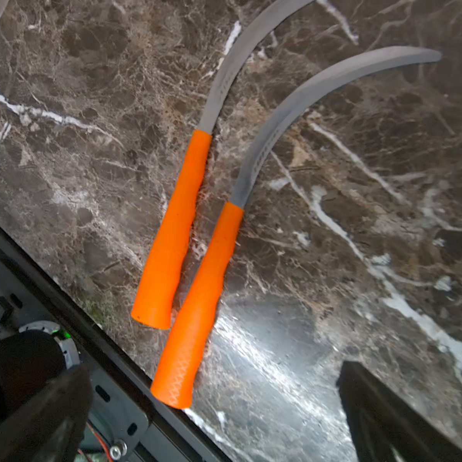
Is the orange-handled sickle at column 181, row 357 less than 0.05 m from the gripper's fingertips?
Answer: Nope.
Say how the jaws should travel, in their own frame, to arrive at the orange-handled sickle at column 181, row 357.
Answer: Left by 0.025 m, down by 0.072 m, forward by 0.066 m.
